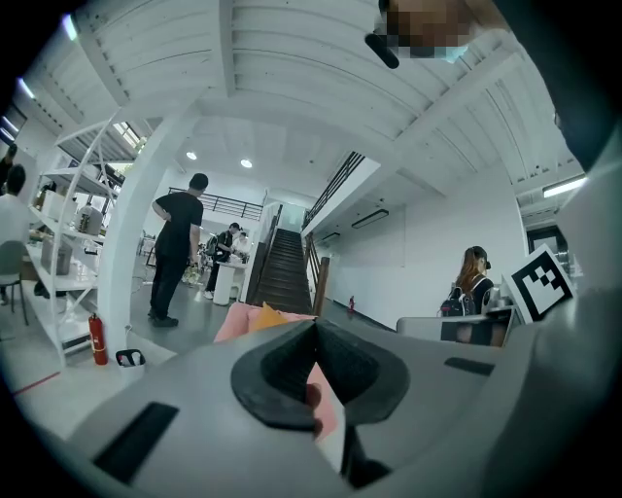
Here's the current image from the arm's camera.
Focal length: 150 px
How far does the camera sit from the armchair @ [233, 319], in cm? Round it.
Estimated at 82 cm.
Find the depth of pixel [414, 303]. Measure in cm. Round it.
Looks like 218 cm.
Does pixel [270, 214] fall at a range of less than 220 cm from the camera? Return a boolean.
false
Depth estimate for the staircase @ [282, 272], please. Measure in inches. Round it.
Maybe 159 in.
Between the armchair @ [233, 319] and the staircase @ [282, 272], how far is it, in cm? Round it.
It comes to 325 cm.
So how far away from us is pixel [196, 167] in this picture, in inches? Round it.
Roughly 233 in from the viewpoint.
